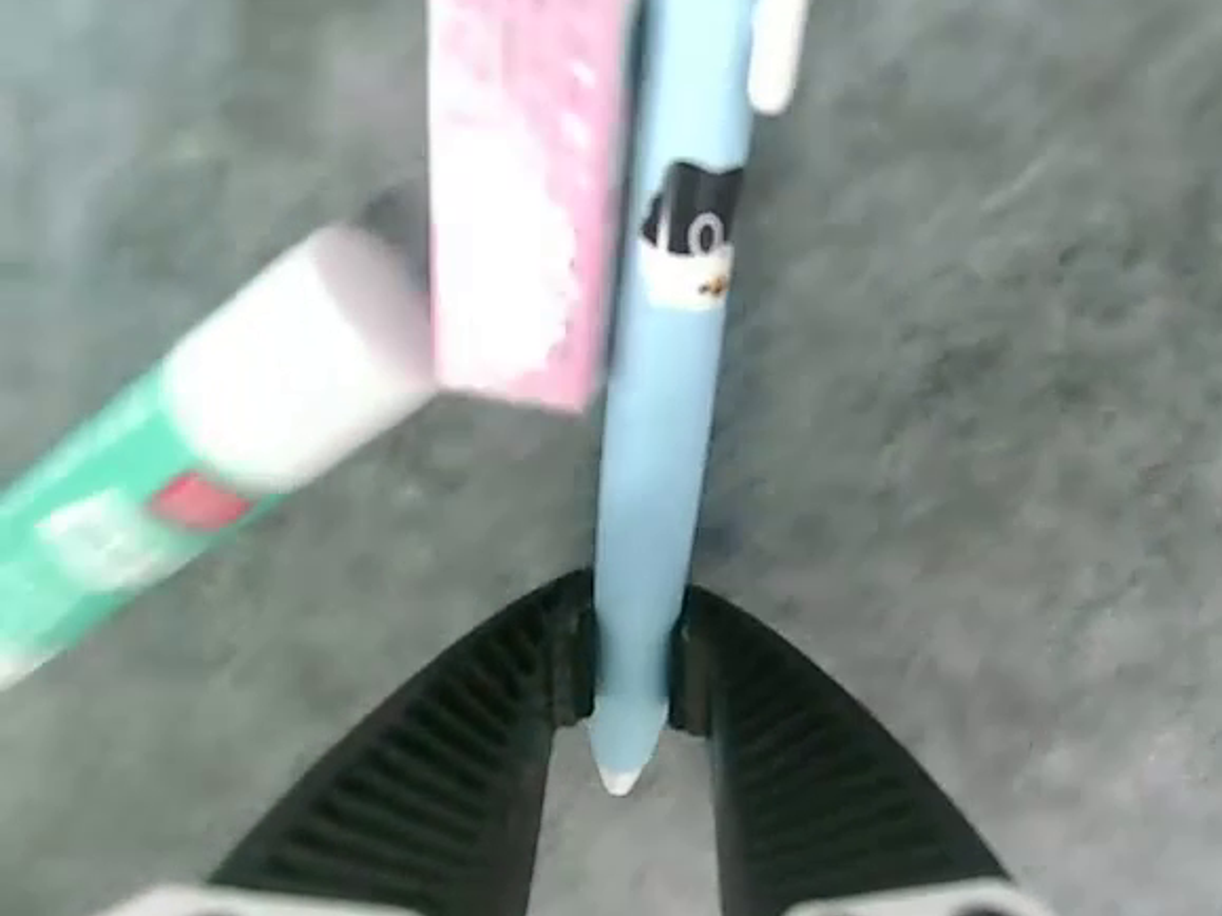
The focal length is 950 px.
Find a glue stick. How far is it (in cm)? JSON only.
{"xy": [212, 461], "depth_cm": 9.9}
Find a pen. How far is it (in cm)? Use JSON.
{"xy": [672, 332], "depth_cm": 9.0}
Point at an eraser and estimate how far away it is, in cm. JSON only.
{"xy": [528, 165], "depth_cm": 8.1}
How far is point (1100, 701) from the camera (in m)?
0.127
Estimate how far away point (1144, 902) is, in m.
0.144
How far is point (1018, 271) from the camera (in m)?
0.101
